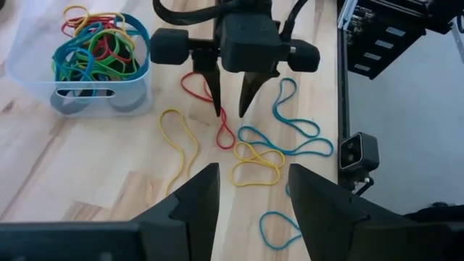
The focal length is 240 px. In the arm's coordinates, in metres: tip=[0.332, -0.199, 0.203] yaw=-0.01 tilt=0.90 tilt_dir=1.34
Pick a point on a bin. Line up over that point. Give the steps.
Bin: pixel (43, 86)
Going straight down, the gripper lands at: (198, 229)
Offset right in the picture: about -0.178 m
Offset up in the picture: about 0.122 m
Picture right, in the arm's axes = (cos(yaw), sin(yaw)) = (cos(-0.01), sin(-0.01)) = (1.000, -0.010)
Picture up, in the arm's axes = (-sin(yaw), cos(yaw)) = (0.010, 1.000)
Move = offset right * picture right + offset up * picture up = -0.178 * (1.000, -0.010) + 0.122 * (0.010, 1.000) = (-0.177, 0.124) m
Target = tip + move = (0.332, -0.199) + (-0.177, 0.124) = (0.155, -0.075) m
Distance to move = sqrt((-0.177)^2 + 0.124^2) = 0.216 m
Already lined up (within 0.02 m)? 0.216 >= 0.02, so no
